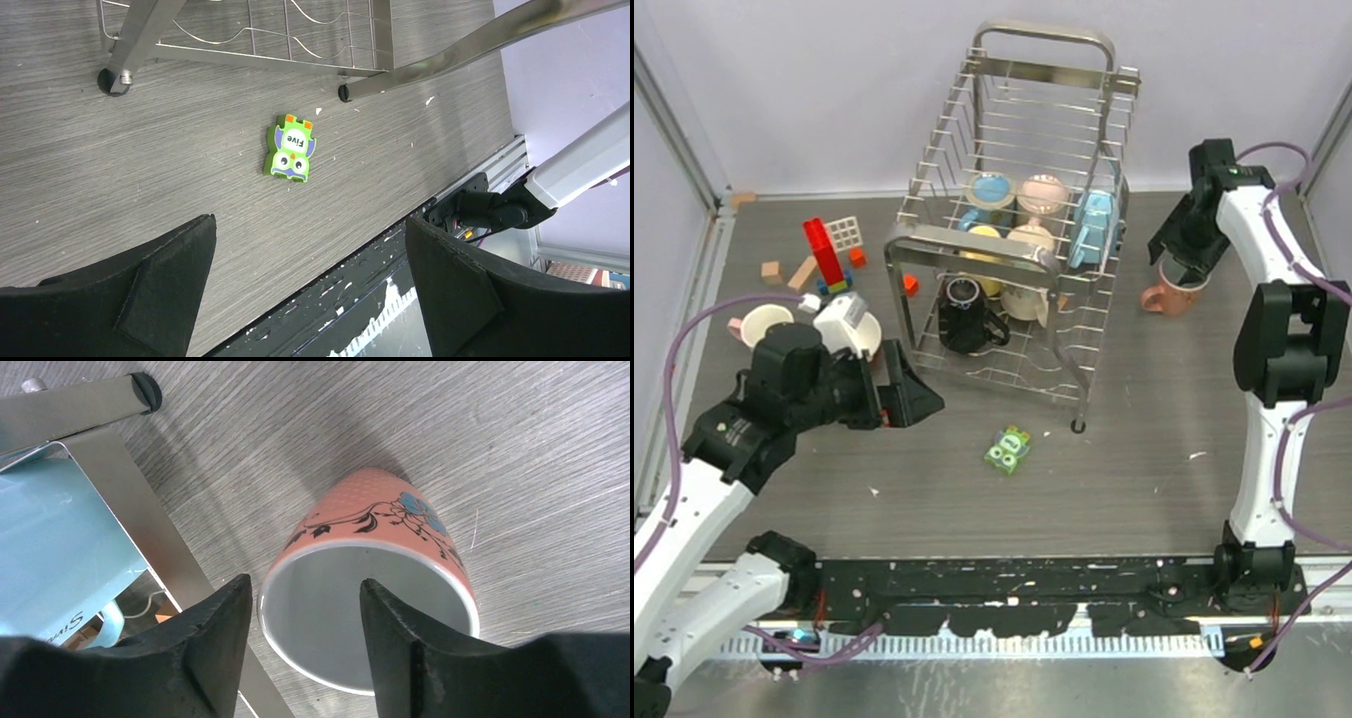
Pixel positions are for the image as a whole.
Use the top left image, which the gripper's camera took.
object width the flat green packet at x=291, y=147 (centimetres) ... 5.5
